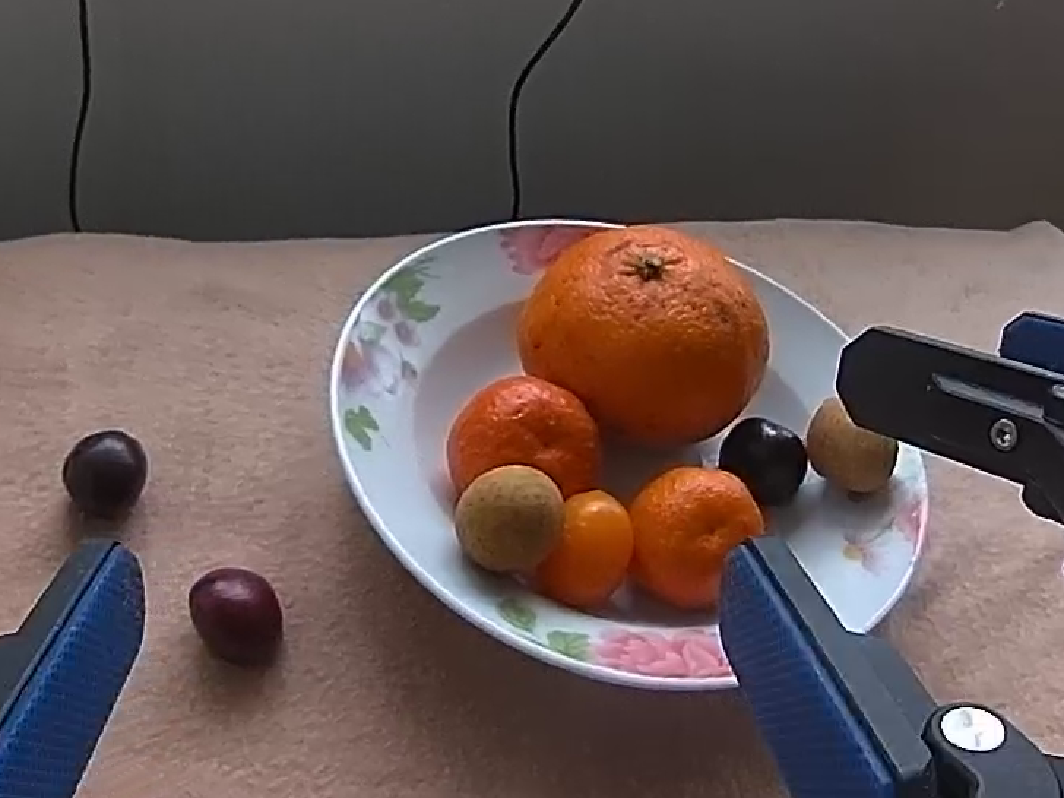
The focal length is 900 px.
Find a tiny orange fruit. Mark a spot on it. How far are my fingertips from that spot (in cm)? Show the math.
Where the fingertips would meet: at (429, 543), depth ≈ 13.1 cm
Tiny orange fruit: at (687, 513), depth ≈ 21.3 cm
Forward = object depth - fingertip depth = 21.3 - 13.1 = 8.2 cm
Right of the fingertips ≈ 6.4 cm
Down from the fingertips ≈ 1.6 cm
Total distance = √(forward² + right² + down²) = √(8.2² + 6.4² + 1.6²) = 10.5 cm
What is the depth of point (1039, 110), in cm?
59.2
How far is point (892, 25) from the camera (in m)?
0.51
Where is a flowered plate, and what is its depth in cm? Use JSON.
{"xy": [428, 335], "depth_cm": 27.5}
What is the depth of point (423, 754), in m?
0.19
